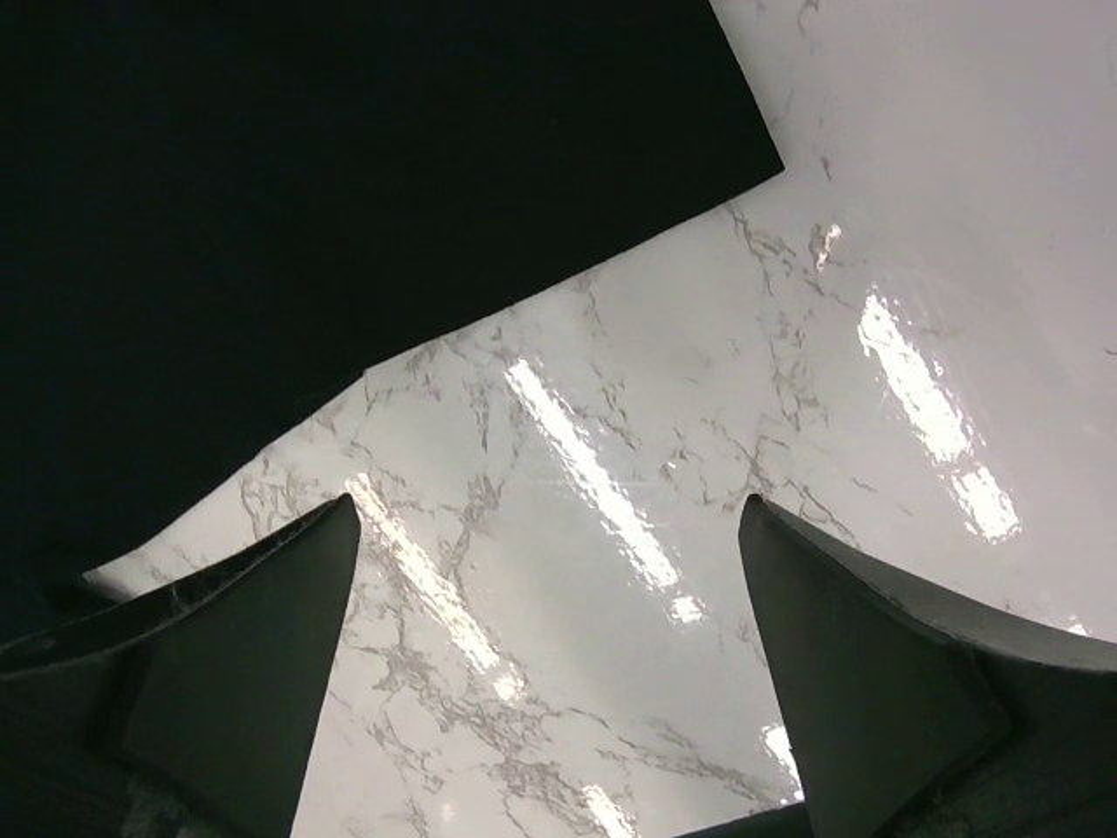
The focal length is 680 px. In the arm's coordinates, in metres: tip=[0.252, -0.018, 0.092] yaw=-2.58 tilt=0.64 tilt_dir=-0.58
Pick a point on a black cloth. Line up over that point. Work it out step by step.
Black cloth: at (262, 196)
Where the gripper would land: (623, 415)
Gap right in the picture ≈ -0.128 m
Gap up in the picture ≈ 0.071 m
Picture right, in the arm's axes = (cos(yaw), sin(yaw)) = (cos(-2.58), sin(-2.58)) = (-0.846, -0.533)
Picture up, in the arm's axes = (-sin(yaw), cos(yaw)) = (0.533, -0.846)
Move = gap right × picture right + gap up × picture up = -0.128 × (-0.846, -0.533) + 0.071 × (0.533, -0.846) = (0.146, 0.008) m
Target = tip + move = (0.252, -0.018) + (0.146, 0.008) = (0.398, -0.010) m
Length of the move = √(0.146² + 0.008²) = 0.146 m
Lined up already (within 0.02 m)? 0.146 ≥ 0.02, so no
